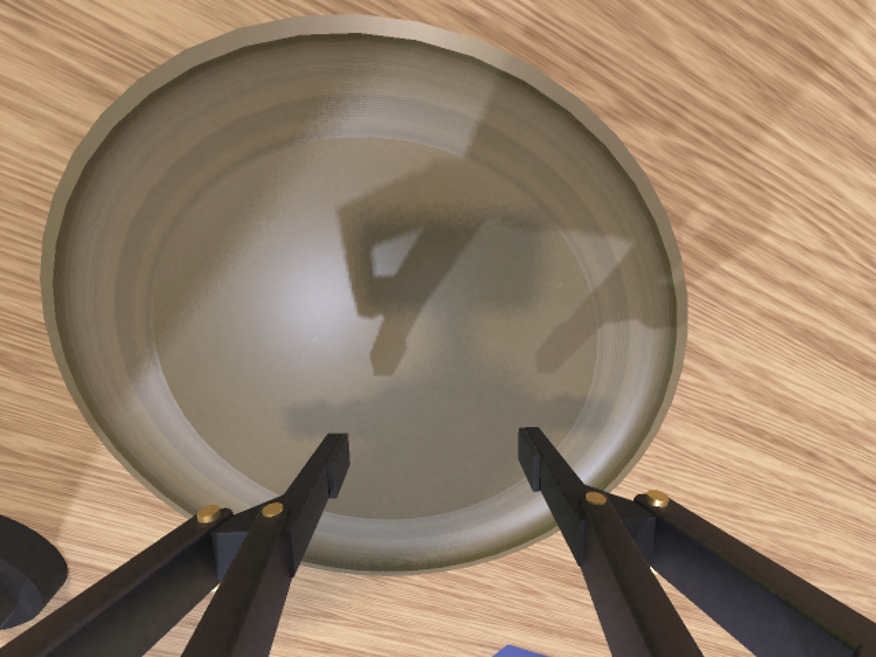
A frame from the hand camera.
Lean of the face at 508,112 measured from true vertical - 63°
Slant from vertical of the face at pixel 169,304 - 90°
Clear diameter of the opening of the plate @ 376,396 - 24.0 centimeters
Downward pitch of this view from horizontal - 63°
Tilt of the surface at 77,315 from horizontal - 38°
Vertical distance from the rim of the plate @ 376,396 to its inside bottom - 1.4 centimeters
